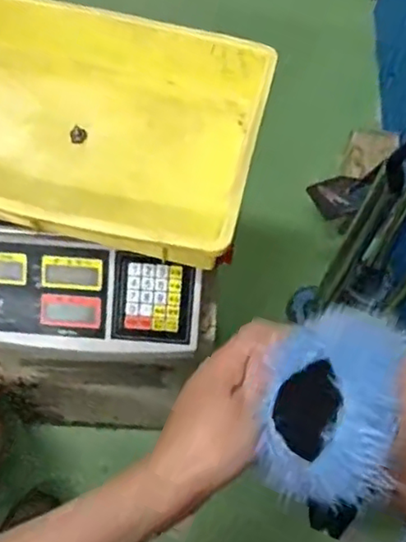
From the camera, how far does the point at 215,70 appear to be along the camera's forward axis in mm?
666

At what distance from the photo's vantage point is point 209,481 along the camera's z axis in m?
0.36

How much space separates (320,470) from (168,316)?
29.6cm

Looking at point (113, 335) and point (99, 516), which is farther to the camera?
point (113, 335)

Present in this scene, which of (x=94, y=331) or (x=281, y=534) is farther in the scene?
(x=281, y=534)

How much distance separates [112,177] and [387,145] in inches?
30.04

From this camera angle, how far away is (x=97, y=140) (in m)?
0.66

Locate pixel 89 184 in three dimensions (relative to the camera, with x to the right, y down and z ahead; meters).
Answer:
(-0.118, -0.088, 0.643)

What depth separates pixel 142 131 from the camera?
0.67 m

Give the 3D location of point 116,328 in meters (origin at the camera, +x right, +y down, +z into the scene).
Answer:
(-0.091, 0.060, 0.635)

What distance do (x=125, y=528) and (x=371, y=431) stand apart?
0.512ft

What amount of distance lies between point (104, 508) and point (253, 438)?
0.323 feet

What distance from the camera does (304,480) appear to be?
0.37 m

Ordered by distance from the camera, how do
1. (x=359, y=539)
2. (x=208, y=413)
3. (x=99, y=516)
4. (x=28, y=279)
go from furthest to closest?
(x=359, y=539) → (x=28, y=279) → (x=208, y=413) → (x=99, y=516)

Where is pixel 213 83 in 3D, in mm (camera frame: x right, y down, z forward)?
(10, -193, 669)

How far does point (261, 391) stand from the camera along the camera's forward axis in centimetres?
37.4

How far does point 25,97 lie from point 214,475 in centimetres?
48.3

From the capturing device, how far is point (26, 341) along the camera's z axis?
25.18 inches

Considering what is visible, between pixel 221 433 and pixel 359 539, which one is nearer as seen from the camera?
pixel 221 433

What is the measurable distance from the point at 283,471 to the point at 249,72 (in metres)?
0.43

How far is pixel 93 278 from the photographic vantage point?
0.63 metres

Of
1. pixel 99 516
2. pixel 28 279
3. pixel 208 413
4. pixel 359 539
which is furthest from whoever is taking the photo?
pixel 359 539

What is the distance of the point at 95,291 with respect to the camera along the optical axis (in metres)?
0.63
